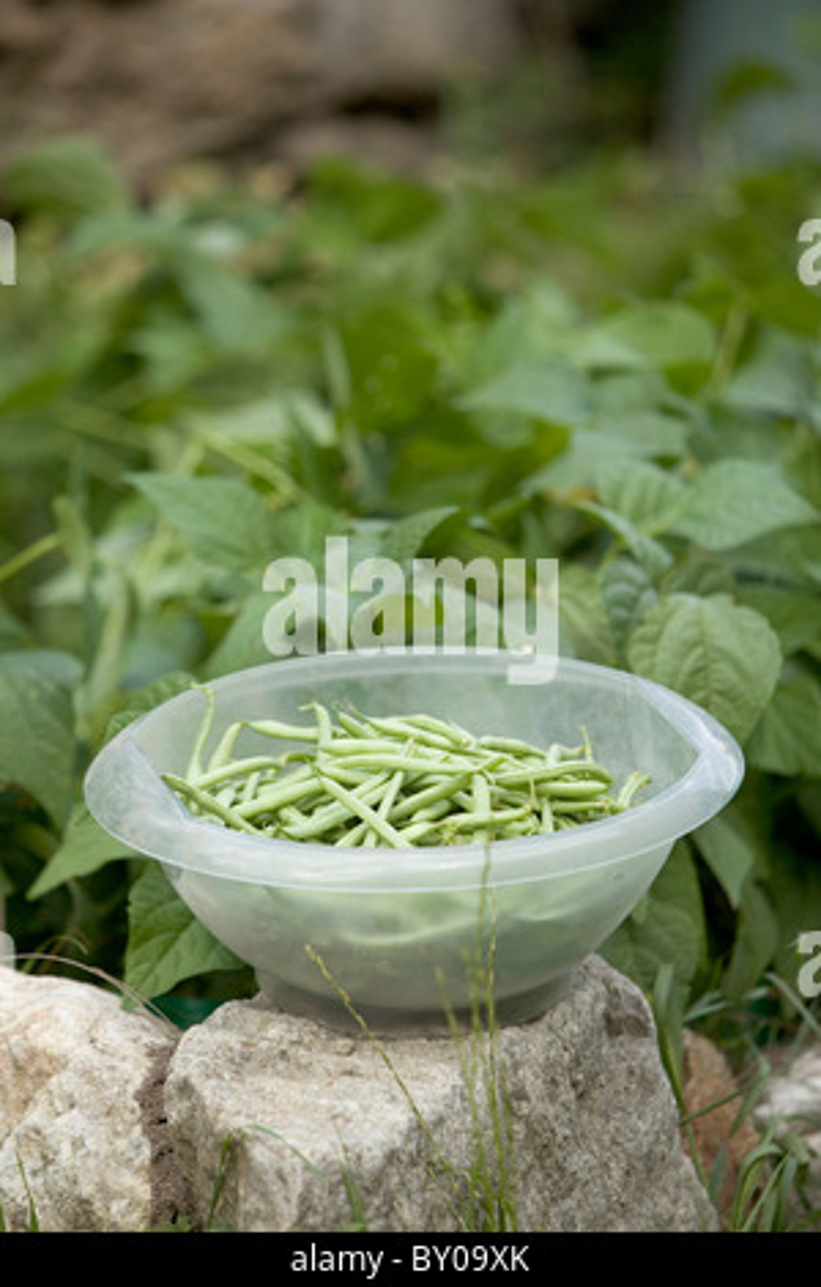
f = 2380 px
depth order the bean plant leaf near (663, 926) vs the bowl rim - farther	bean plant leaf
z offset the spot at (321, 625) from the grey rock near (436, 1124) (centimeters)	30
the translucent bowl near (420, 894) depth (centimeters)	97
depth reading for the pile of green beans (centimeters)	103
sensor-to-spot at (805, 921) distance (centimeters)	134
